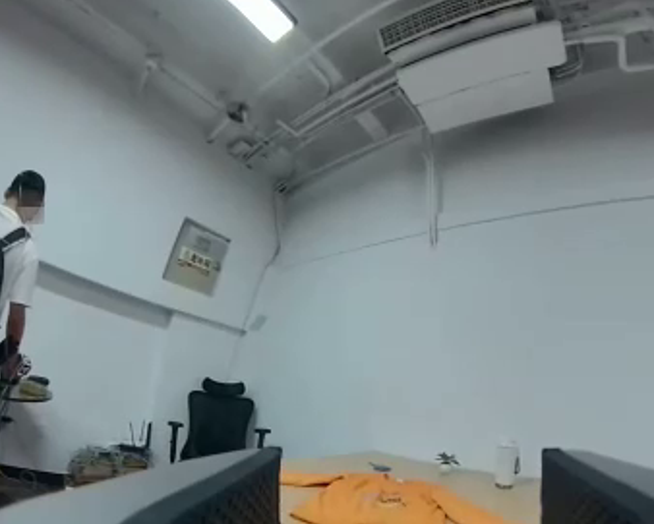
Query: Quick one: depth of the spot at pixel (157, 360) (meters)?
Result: 2.249 meters.
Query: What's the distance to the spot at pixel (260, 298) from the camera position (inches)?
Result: 111.7 inches.
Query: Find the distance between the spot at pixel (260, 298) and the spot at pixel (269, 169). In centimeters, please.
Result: 131.9 centimeters.
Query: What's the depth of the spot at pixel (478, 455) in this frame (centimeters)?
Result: 103.6 centimeters.
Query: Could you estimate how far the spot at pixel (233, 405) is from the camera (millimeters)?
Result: 2223 millimeters.
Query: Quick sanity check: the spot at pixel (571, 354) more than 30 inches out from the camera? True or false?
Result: True.
